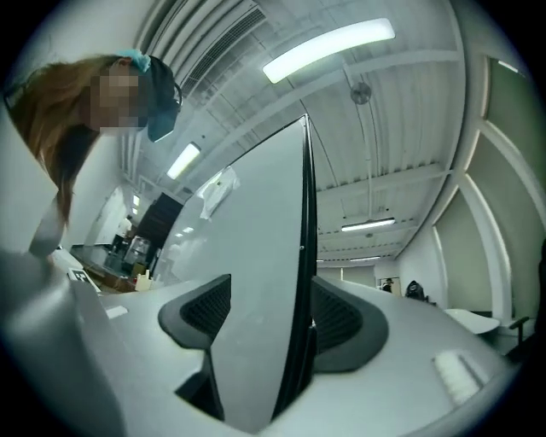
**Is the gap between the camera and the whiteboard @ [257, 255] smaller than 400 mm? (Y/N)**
Y

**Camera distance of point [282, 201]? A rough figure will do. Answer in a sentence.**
It's about 219 mm away.

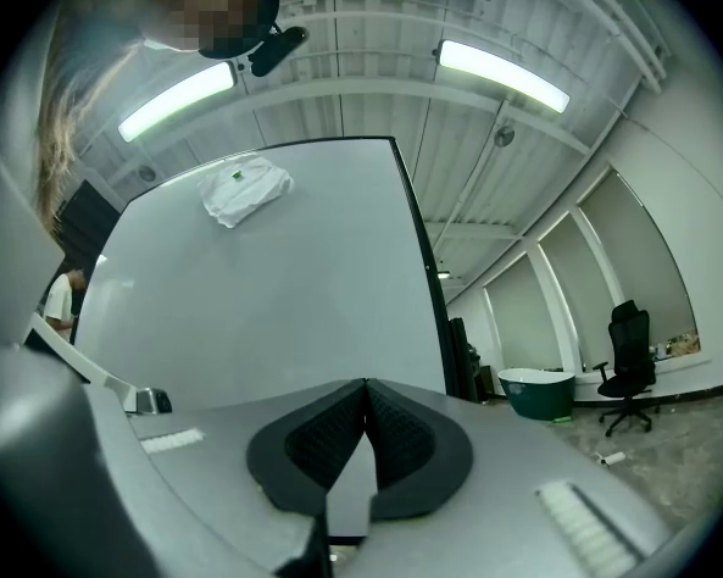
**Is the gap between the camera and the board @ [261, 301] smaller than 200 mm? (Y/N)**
N

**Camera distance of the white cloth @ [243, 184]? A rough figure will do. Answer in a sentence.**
It's about 370 mm away.

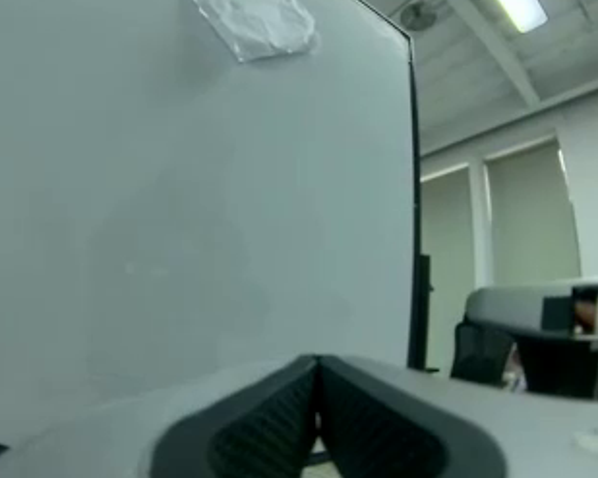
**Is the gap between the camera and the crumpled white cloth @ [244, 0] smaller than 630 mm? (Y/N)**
Y

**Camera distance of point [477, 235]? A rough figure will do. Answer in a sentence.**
It's about 2279 mm away.

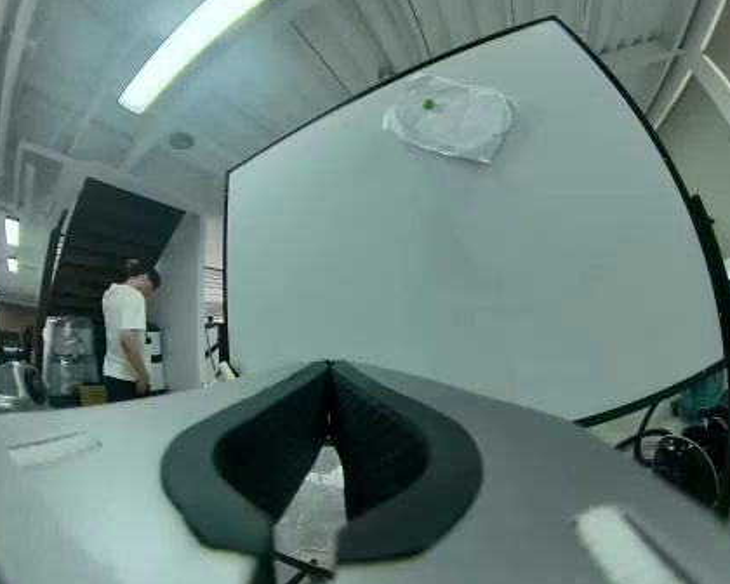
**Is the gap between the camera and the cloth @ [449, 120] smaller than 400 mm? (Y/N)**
N

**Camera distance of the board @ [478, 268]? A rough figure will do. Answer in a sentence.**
It's about 460 mm away.

